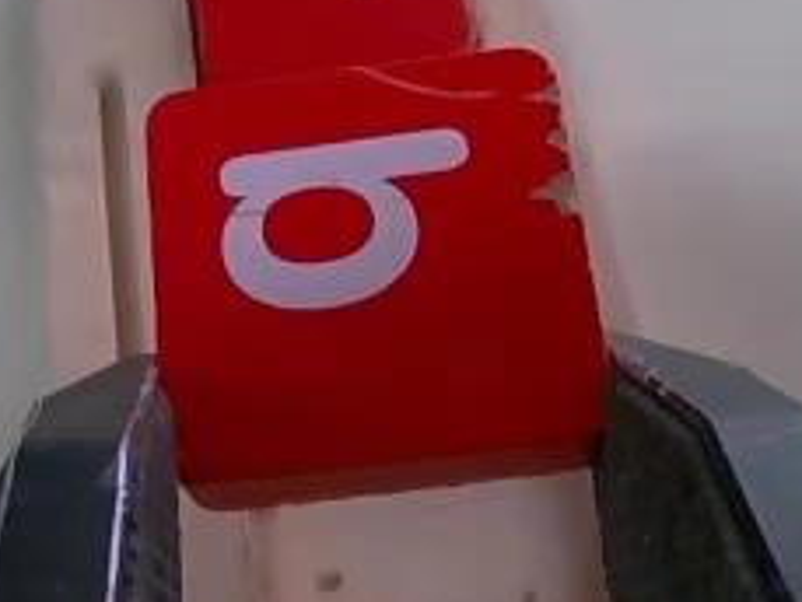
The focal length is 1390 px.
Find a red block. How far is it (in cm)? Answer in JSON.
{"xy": [376, 309], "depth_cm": 9.7}
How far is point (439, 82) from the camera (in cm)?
10.5
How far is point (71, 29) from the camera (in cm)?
16.4
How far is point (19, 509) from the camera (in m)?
0.076
